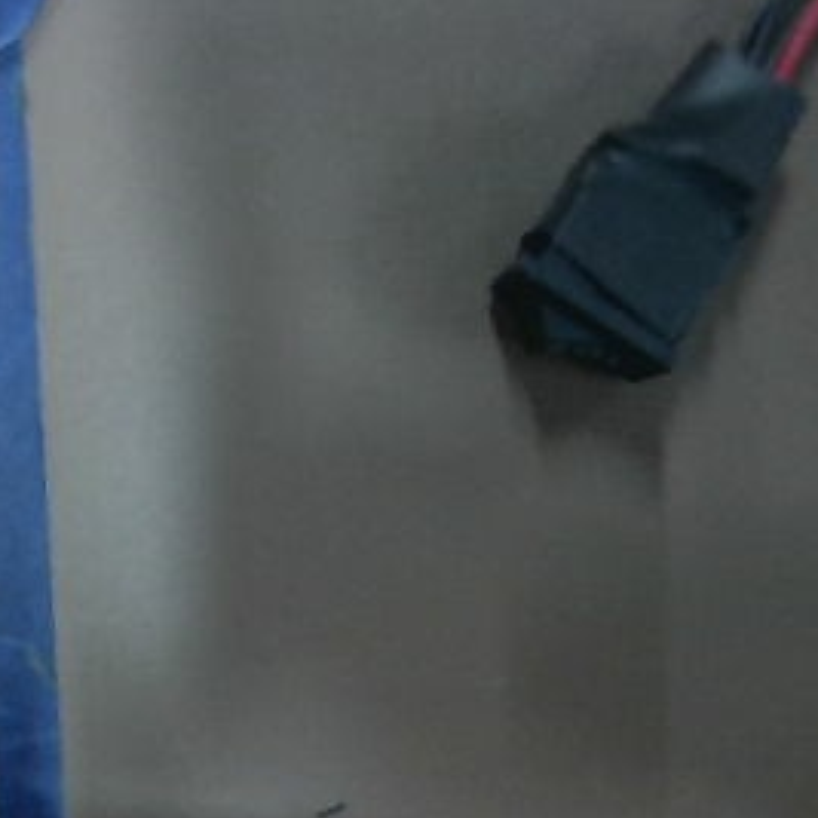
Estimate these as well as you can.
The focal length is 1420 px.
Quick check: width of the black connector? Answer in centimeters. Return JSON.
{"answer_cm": 2}
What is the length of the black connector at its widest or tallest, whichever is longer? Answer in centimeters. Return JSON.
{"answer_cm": 4}
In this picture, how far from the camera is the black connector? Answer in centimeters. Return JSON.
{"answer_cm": 16}
